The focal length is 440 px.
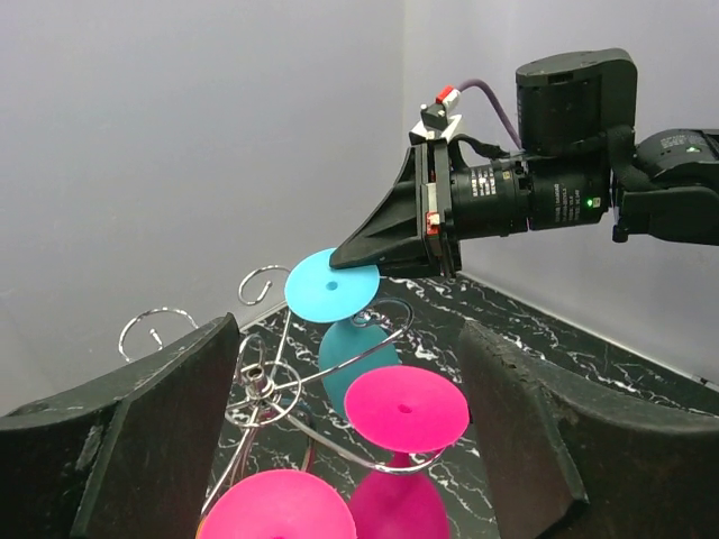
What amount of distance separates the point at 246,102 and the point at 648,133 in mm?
605

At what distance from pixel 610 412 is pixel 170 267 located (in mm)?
747

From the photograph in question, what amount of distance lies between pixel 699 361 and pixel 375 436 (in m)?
0.711

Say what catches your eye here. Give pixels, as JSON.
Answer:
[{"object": "wine glass rack", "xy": [261, 387]}]

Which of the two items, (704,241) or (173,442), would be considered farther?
(704,241)

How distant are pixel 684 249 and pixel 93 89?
861 millimetres

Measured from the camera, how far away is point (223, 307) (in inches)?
32.74

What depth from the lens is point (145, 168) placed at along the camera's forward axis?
25.63 inches

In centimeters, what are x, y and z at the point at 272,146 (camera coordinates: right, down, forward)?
(-14.1, -22.4, 78.2)

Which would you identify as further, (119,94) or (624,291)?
(624,291)

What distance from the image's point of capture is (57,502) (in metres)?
0.062

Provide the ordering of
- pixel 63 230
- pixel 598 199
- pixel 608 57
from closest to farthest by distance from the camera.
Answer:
pixel 608 57 < pixel 598 199 < pixel 63 230

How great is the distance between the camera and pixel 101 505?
0.071 meters

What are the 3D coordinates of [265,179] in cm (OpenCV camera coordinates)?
(-15.5, -16.9, 79.8)

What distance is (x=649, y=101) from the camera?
59.0cm

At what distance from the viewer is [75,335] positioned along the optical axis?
66.6 centimetres

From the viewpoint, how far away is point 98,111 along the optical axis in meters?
0.584

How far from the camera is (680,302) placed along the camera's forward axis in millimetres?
683
